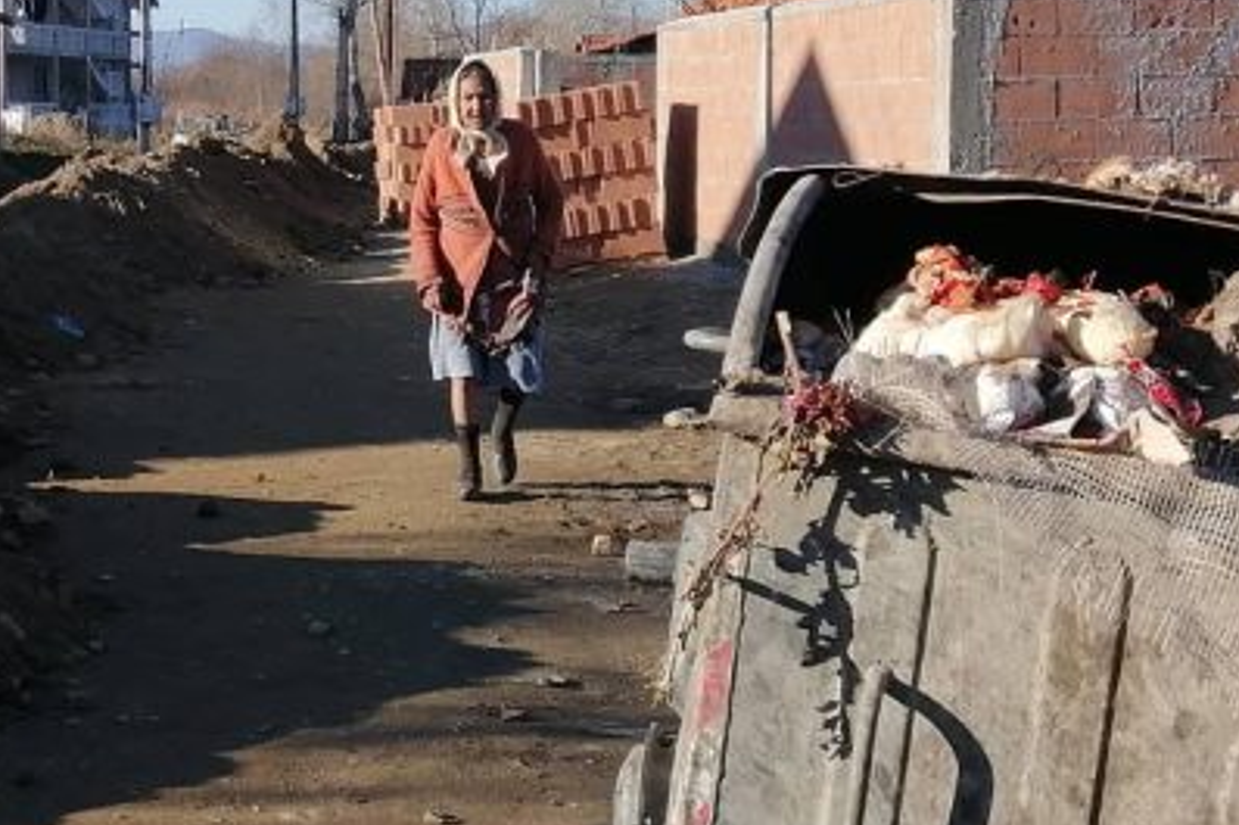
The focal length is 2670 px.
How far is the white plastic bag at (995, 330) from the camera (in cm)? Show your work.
Edge pixels: (919, 338), (1056, 327)
Real span ≈ 17.5 cm
Span in pixels = √((1056 - 919)² + (338 - 327)²) = 137 px
Depth = focal length · real span / span in pixels = 2670 · 17.5 / 137 = 341.1 cm
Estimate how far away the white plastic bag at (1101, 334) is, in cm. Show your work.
Edge pixels: (1057, 330), (1159, 330)
Real span ≈ 12.9 cm
Span in pixels = 1159 - 1057 = 102 px
Depth = focal length · real span / span in pixels = 2670 · 12.9 / 102 = 337.7 cm
